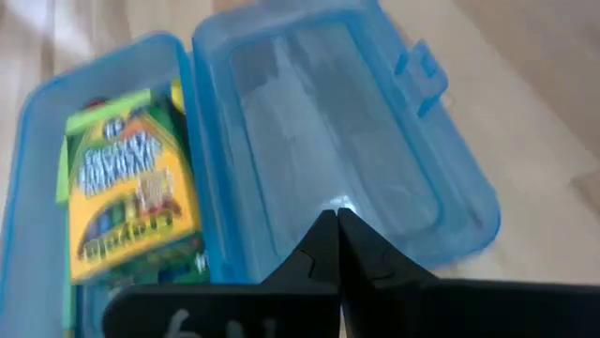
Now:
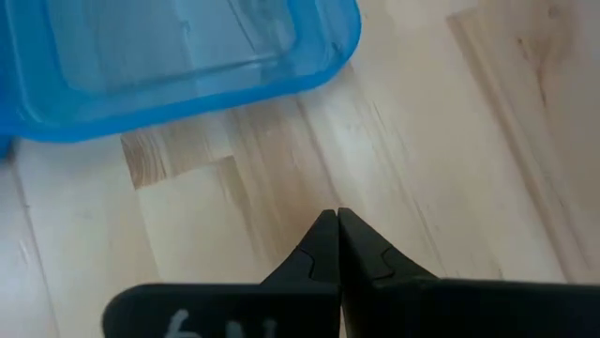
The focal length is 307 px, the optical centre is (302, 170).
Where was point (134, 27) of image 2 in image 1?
[311, 208]
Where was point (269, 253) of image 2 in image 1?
out of view
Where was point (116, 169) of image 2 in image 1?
hidden
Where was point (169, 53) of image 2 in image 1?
hidden
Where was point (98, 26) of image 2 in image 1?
[286, 209]
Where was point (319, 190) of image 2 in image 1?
out of view
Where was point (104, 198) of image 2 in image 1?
out of view
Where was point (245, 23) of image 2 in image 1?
[394, 202]
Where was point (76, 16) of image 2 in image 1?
[271, 203]
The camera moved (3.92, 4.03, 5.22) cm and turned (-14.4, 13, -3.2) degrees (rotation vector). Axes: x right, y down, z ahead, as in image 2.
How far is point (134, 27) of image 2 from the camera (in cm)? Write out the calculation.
Match in image 1: (311, 208)
Lens distortion: small
With the camera's turn undone = (311, 208) rotated by (14.4, -13, 3.2) degrees = (240, 129)
Disparity in x = 240 - 134 = 106 px
Pixels from centre = 240 - 302 = -62 px
Depth = (focal length × move right - pixels from centre × move ahead) / disparity = (307 × 3.92 - (-62) × 5.22) / 106 = (1203.44 - (-323.64)) / 106 = 1527.08 / 106 = 14.4 cm
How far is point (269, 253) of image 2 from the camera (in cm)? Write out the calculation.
Match in image 1: out of view, so can't triangulate
Estimated depth ≈ 12.5 cm
